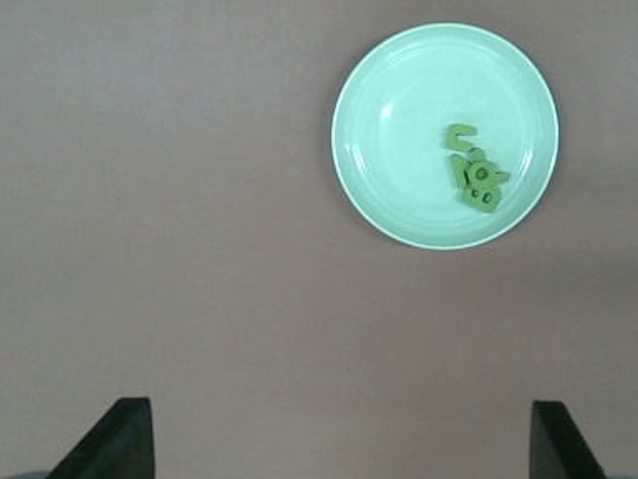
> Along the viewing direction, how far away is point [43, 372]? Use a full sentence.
The estimated depth of point [43, 372] from the camera is 67 centimetres.
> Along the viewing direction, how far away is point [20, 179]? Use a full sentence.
The estimated depth of point [20, 179] from the camera is 63 centimetres.
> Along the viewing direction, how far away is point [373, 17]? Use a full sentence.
The estimated depth of point [373, 17] from the camera is 57 centimetres.
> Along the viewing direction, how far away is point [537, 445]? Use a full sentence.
The estimated depth of point [537, 445] from the camera is 14 centimetres.
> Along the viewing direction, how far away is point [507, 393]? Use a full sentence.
The estimated depth of point [507, 393] from the camera is 62 centimetres.
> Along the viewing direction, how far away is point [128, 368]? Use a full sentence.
The estimated depth of point [128, 368] from the camera is 66 centimetres.
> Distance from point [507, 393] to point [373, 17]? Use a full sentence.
The Euclidean distance from point [373, 17] to point [507, 393] measures 38 centimetres.
